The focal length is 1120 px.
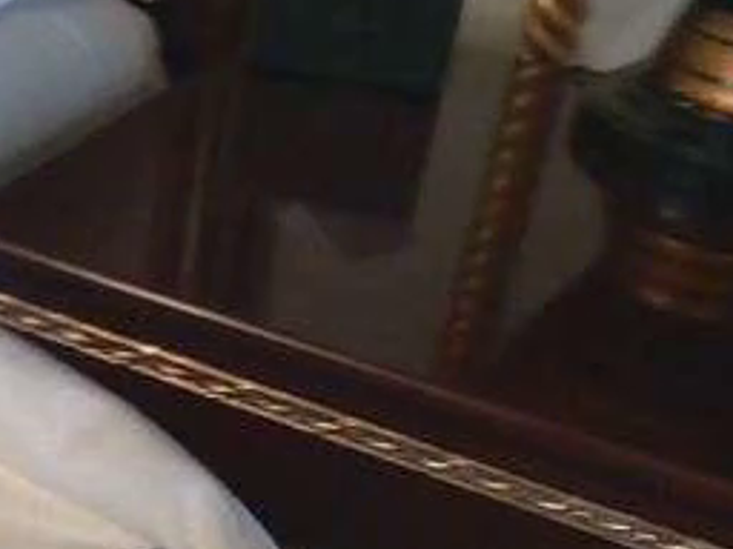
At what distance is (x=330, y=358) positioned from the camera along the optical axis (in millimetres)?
437

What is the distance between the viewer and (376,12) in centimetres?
67.4

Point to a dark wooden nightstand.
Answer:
(425,244)

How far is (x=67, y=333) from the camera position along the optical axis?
1.494ft

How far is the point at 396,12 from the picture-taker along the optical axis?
26.54 inches
